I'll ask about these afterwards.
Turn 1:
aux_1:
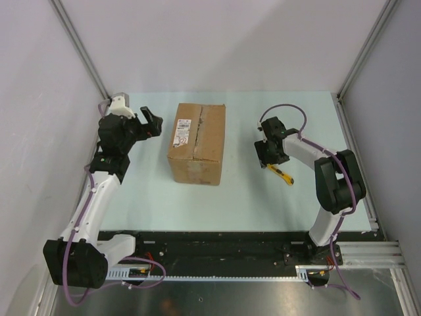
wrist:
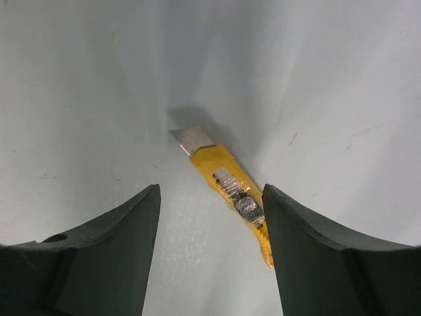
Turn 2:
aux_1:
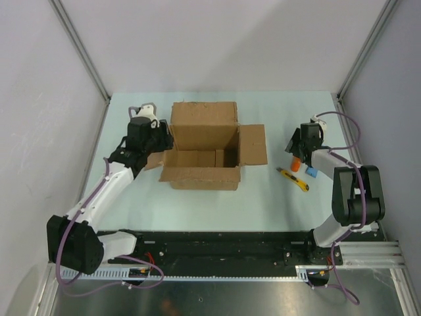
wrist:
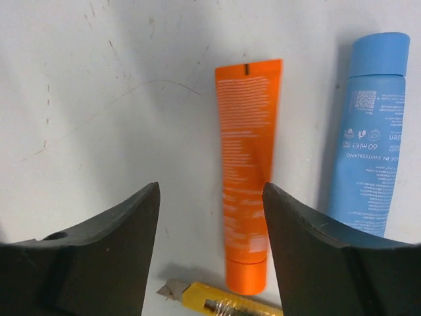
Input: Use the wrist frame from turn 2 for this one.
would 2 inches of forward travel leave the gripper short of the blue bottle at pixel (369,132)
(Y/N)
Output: N.
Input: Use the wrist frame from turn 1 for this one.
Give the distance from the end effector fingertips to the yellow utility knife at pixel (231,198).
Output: Roughly 1 inch.
